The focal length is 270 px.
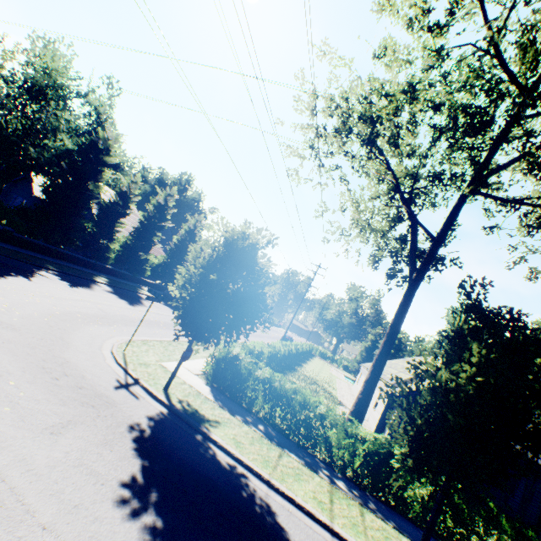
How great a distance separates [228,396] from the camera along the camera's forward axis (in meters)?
11.5

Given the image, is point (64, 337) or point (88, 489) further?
point (64, 337)

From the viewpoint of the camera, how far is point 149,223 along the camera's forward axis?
91.8 feet

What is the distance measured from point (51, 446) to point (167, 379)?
16.3ft

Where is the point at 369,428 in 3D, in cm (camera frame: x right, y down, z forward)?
(705, 1118, 1919)

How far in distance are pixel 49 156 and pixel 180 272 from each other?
1770 cm

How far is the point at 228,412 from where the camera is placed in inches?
381

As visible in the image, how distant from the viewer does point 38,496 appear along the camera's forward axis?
3967mm

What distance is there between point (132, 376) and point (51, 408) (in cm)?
303

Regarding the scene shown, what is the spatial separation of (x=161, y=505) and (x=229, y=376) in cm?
736

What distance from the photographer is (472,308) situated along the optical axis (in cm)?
772

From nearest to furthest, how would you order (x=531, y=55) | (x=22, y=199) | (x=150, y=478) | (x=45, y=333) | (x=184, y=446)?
(x=150, y=478) → (x=184, y=446) → (x=45, y=333) → (x=531, y=55) → (x=22, y=199)

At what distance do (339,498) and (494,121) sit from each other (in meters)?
14.4

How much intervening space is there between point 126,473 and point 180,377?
5.47 meters

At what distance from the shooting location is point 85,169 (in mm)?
19672

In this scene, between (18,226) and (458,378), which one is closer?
(458,378)

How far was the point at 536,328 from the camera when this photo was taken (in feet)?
24.5

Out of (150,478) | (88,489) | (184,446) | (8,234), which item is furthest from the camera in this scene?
(8,234)

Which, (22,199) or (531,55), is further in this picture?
(22,199)

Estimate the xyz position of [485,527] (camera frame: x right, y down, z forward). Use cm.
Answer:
(693, 830, 872)

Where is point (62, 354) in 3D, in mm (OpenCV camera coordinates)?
(-6123, 2472, 7949)

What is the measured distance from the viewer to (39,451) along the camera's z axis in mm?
4656

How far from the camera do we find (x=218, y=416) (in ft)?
29.6
